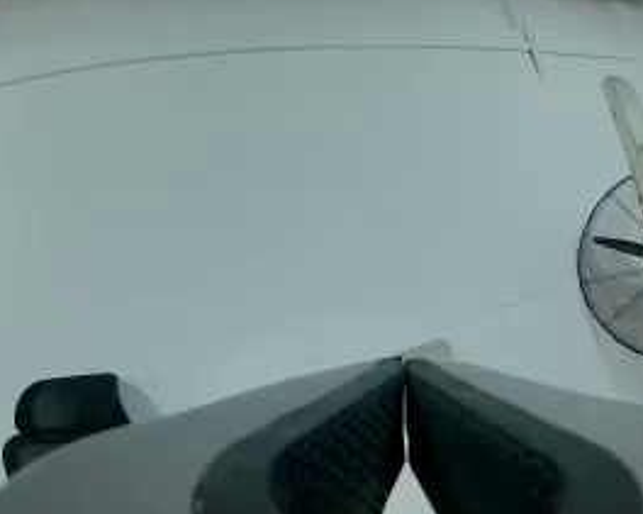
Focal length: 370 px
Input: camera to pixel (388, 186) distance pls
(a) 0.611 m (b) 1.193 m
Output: b
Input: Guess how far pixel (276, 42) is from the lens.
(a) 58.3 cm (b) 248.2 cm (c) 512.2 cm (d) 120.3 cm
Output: d
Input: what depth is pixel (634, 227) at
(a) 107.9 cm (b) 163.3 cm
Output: a
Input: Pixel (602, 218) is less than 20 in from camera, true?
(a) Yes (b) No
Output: b
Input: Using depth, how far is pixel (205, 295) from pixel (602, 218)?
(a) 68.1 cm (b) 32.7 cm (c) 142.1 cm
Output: c
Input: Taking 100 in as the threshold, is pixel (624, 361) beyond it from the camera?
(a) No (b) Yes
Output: a
